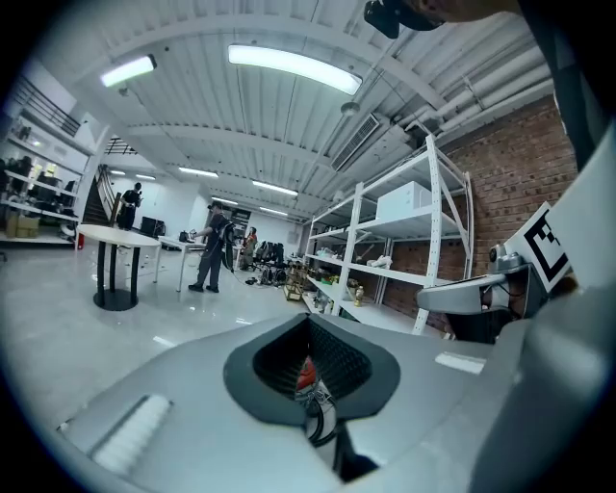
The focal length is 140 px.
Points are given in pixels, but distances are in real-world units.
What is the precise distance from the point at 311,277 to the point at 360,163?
2182 mm

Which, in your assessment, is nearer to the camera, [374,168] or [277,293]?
[374,168]

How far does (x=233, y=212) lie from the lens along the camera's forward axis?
501.5 centimetres

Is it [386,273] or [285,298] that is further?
[285,298]

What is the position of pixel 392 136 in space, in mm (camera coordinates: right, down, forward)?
(997, -1280, 1346)

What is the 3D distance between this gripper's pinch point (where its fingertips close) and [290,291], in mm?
3039

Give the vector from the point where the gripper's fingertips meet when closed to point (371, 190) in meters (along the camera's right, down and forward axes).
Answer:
(0.662, -0.628, 1.313)

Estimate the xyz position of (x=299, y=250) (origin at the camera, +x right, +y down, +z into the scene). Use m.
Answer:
(-0.320, 0.262, 5.704)

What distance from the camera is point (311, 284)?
10.610 ft

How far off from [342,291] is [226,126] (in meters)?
3.215

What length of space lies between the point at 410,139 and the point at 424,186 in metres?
0.736

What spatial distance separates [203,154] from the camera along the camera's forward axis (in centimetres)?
284.6

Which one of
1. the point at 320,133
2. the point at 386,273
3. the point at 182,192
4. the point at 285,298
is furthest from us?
the point at 182,192

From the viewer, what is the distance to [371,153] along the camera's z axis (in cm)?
176.1

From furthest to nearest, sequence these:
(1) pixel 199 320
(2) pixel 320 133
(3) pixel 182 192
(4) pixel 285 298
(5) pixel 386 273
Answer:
1. (3) pixel 182 192
2. (4) pixel 285 298
3. (2) pixel 320 133
4. (1) pixel 199 320
5. (5) pixel 386 273

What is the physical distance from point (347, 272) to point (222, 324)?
60.50 inches

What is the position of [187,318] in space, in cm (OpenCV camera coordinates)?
(-135.1, 83.1, 124.8)

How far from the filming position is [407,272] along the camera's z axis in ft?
4.772

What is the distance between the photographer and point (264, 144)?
89.14 inches

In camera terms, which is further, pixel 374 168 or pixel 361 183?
pixel 374 168

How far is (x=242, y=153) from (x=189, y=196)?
286.5 centimetres

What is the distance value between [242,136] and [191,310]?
2877 mm

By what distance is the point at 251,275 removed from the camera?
4197mm

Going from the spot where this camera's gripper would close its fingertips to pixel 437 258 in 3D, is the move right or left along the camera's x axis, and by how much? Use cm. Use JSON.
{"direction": "right", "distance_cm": 68.1}

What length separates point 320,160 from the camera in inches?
98.30

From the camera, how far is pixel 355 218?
5.251 feet

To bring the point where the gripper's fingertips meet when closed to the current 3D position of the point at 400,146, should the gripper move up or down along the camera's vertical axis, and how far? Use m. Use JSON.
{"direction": "up", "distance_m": 1.282}
